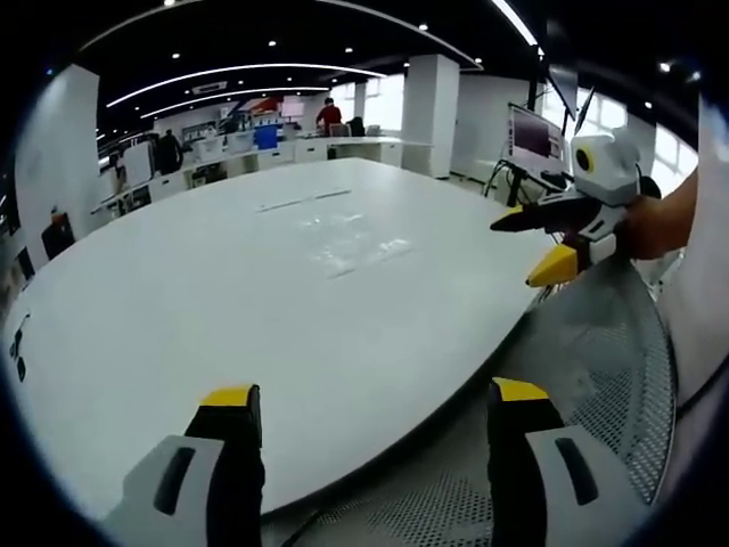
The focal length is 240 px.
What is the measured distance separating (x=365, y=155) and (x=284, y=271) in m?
3.156

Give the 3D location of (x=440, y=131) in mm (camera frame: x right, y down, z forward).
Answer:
(1229, -2527, 3637)

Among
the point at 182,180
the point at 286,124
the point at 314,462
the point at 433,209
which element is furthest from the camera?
the point at 286,124

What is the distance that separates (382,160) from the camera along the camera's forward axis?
9.600 feet

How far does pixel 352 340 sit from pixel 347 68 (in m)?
6.559

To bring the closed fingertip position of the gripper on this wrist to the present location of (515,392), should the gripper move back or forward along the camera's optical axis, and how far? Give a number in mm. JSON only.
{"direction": "back", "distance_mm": 51}

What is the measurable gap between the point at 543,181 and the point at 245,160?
3.040 metres

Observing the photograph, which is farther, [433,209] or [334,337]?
[433,209]

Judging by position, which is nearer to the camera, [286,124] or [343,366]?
[343,366]

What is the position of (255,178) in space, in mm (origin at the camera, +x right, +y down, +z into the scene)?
(-492, -406, 887)

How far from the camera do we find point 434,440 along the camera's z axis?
6.47 inches

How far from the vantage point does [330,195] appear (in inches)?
26.03

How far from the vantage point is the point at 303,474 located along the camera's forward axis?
0.131m

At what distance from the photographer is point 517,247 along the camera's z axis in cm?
46.3

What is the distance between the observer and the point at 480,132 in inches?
152.18

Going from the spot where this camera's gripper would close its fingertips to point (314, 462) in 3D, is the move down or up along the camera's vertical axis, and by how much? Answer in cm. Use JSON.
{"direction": "down", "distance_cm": 9.6}

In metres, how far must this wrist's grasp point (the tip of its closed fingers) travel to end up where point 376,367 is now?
0.108

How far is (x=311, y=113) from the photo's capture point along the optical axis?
574.3cm

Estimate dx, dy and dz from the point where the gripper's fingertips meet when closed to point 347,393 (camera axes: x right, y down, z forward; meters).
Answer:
(-0.018, 0.058, 0.074)

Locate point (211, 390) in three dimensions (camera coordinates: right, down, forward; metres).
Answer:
(-0.157, 0.115, 0.178)

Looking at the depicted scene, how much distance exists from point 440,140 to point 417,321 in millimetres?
4404

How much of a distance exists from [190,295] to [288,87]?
7667 mm

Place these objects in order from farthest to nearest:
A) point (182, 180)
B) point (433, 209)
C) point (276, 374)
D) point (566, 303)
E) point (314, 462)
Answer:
1. point (182, 180)
2. point (433, 209)
3. point (566, 303)
4. point (276, 374)
5. point (314, 462)

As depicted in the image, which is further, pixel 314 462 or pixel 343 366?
pixel 343 366

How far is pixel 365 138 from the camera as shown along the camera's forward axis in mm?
3146

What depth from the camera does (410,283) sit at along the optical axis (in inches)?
13.37

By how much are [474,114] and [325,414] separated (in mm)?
5351
